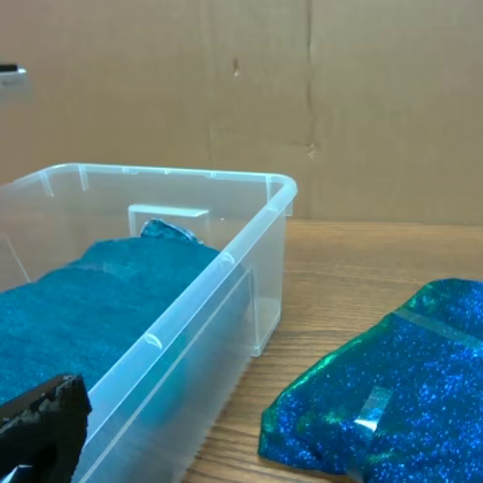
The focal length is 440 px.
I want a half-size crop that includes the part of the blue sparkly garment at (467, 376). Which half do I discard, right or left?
left
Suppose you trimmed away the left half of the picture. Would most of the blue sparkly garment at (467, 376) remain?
yes
